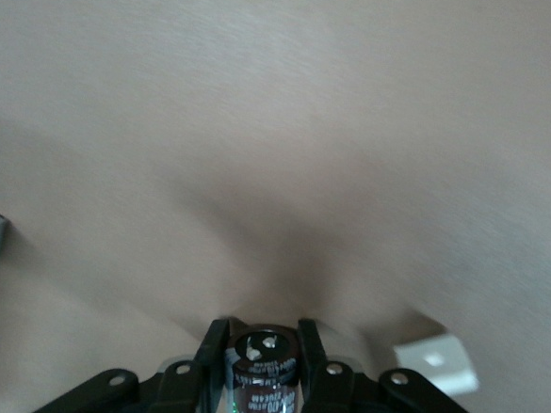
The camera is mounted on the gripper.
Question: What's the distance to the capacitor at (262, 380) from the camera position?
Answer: Around 12.7 cm.

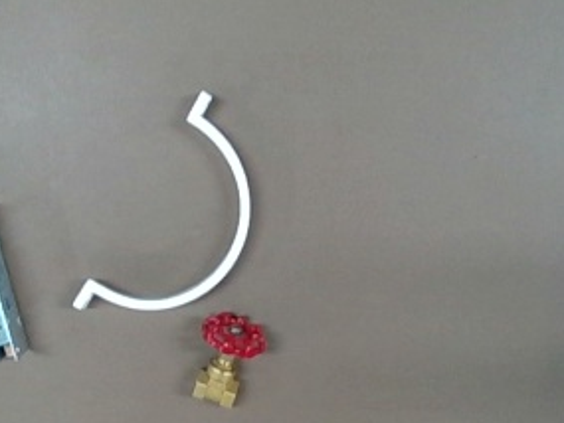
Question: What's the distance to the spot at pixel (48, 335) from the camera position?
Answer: Around 62.1 cm.

